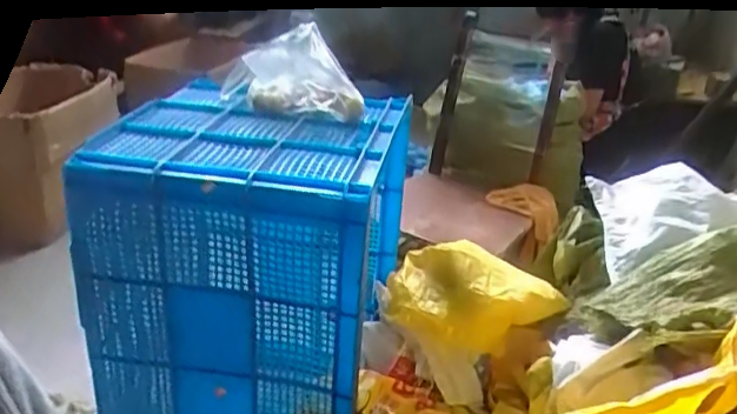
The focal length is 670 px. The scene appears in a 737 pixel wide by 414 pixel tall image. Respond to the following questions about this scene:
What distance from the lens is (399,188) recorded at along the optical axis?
1.533 meters

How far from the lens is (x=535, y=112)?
170.5cm

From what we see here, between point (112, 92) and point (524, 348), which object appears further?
point (112, 92)

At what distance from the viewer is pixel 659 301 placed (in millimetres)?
1141

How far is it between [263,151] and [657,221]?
2.659 ft

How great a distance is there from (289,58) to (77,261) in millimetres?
497

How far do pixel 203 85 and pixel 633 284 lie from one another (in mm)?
913

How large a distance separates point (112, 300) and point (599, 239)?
3.149 ft

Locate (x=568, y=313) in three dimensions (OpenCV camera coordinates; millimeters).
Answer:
(397, 212, 1329)

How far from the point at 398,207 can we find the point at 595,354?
0.599 metres

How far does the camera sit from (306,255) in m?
1.004

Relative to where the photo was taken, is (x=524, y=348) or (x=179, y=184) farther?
(x=524, y=348)

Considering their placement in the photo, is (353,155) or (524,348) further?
(524,348)

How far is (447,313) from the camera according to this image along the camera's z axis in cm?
114.9

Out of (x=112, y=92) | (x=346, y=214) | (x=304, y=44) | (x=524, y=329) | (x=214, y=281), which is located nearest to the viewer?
(x=346, y=214)

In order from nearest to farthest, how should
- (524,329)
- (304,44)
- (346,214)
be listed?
(346,214) → (304,44) → (524,329)

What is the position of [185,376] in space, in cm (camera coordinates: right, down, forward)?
(-31.7, 29.4, 115.6)

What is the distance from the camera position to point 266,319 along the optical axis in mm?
1088

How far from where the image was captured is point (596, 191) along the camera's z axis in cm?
148.7

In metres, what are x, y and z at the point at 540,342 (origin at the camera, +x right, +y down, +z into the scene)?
(0.342, 0.270, 1.324)

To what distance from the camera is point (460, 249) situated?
4.293 ft

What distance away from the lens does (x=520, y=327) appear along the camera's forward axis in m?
1.323

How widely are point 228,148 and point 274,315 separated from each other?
11.20 inches
